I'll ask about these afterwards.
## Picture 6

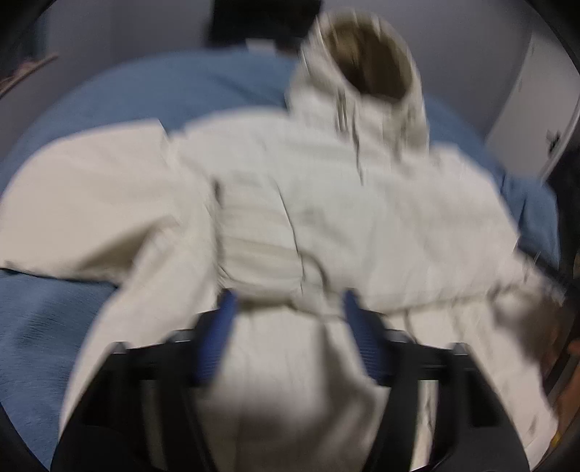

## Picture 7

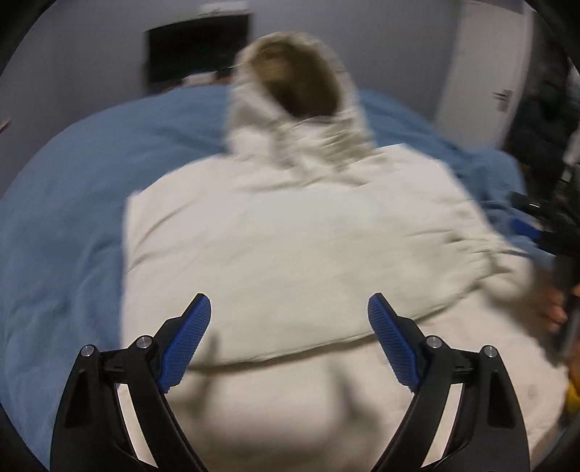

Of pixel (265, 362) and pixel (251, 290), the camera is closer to pixel (265, 362).
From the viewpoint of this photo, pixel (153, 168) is 32.7cm away.
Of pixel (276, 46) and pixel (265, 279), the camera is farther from pixel (276, 46).
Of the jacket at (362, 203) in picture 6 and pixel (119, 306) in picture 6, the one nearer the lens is pixel (119, 306) in picture 6.
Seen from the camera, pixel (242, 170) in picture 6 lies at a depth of 22.7cm.
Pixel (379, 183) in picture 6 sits 27.2cm from the camera.
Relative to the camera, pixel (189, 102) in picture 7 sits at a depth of 53.9cm.
